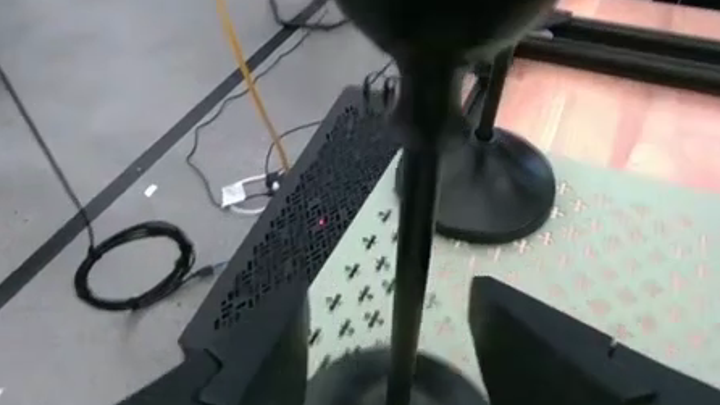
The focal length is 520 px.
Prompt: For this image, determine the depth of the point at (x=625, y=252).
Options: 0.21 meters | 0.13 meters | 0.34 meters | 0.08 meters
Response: 0.21 meters

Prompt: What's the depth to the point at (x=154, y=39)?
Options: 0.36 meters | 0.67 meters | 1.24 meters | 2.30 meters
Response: 2.30 meters

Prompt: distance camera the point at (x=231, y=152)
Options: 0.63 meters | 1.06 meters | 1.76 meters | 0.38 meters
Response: 1.76 meters

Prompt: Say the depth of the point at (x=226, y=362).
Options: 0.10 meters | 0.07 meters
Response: 0.07 meters

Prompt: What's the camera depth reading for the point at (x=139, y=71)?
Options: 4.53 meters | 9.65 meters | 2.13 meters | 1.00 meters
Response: 2.13 meters

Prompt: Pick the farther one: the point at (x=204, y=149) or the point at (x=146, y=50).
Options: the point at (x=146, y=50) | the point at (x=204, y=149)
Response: the point at (x=146, y=50)

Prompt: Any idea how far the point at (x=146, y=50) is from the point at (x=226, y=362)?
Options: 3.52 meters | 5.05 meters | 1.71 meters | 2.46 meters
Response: 2.46 meters

